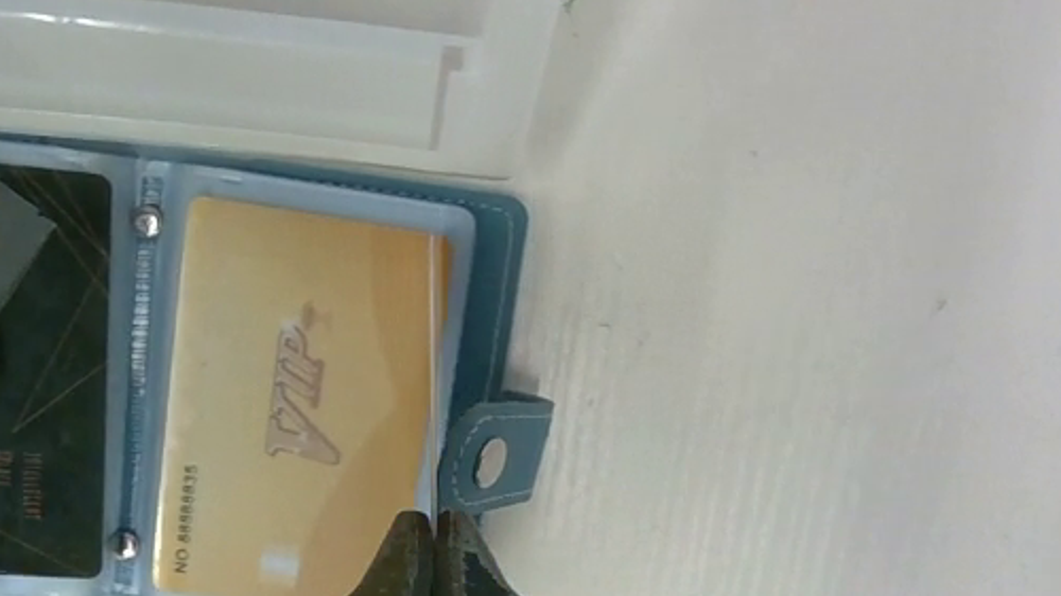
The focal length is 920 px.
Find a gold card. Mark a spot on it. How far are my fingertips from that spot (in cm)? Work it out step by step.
Where the fingertips would meet: pixel (433, 528), depth ≈ 15.0 cm
Gold card: pixel (312, 293), depth ≈ 18.7 cm
Forward = object depth - fingertip depth = 18.7 - 15.0 = 3.7 cm
Right of the fingertips ≈ -2.5 cm
Down from the fingertips ≈ -4.4 cm
Total distance = √(forward² + right² + down²) = √(3.7² + (-2.5)² + (-4.4)²) = 6.3 cm
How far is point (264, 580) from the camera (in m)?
0.20
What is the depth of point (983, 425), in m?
0.21
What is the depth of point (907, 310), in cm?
20.7
